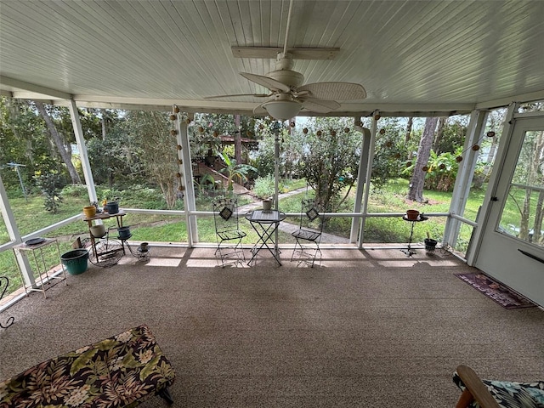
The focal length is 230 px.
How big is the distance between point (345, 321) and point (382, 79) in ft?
8.35

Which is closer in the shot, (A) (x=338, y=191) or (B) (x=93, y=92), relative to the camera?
(B) (x=93, y=92)

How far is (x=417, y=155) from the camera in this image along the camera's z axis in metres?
4.92

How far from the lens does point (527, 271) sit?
9.53 ft

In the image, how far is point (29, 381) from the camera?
145 cm

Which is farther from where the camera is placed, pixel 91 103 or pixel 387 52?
pixel 91 103

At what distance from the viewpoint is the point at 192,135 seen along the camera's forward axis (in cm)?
457

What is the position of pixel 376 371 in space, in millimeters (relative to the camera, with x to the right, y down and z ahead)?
(876, 1413, 1944)

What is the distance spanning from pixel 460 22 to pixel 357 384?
2528 millimetres

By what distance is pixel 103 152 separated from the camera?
14.7 feet

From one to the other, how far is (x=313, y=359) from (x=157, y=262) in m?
2.77

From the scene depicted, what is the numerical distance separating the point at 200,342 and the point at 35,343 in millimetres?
1520

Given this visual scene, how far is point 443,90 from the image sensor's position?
271 centimetres

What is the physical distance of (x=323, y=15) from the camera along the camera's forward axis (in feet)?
3.98

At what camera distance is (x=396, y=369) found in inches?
77.5

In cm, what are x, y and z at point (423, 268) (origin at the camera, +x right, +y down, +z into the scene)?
(238, 101, 363)

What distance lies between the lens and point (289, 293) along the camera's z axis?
296cm

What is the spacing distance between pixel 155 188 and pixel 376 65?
4.39 metres

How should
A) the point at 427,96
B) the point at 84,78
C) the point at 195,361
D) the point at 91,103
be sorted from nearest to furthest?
the point at 195,361 < the point at 84,78 < the point at 427,96 < the point at 91,103

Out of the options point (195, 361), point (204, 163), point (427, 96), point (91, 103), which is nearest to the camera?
point (195, 361)

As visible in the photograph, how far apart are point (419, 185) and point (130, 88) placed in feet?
18.2

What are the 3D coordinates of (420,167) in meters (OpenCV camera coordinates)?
(3.27, -0.81, 5.09)

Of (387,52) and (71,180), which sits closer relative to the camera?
(387,52)
